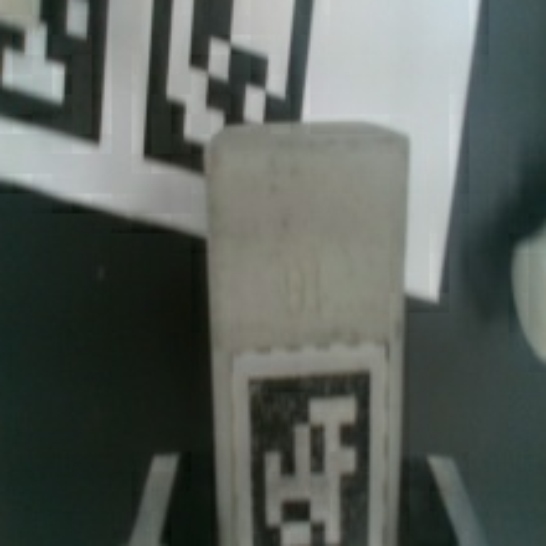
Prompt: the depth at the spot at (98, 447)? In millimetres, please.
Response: About 133mm

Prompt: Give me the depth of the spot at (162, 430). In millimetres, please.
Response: About 133mm

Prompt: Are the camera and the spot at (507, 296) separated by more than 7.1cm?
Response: Yes

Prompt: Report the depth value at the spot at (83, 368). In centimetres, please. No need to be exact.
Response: About 13cm

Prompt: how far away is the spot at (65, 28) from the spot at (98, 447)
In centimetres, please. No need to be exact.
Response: About 8cm

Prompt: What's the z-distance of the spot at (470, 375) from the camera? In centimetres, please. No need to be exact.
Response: About 13cm

